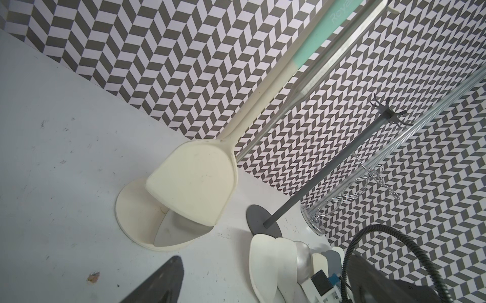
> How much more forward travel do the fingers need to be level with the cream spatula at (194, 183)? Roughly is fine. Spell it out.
one hundred fifteen millimetres
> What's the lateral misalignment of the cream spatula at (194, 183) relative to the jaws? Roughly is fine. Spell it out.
seventy-nine millimetres left
